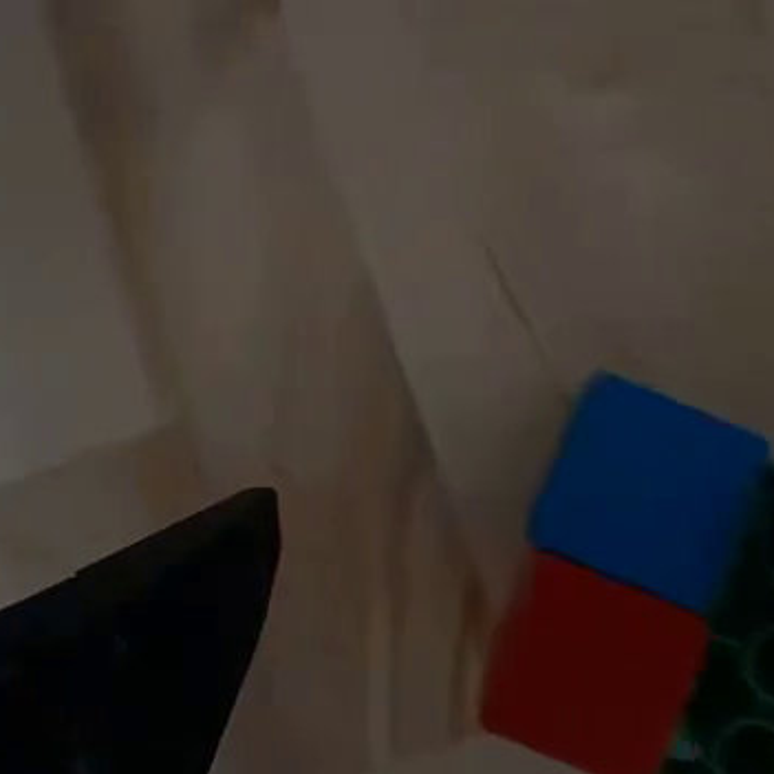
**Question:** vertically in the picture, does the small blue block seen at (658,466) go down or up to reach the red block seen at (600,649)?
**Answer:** down

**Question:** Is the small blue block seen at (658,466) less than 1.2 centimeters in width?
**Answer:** no

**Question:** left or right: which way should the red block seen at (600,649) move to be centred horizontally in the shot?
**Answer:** left

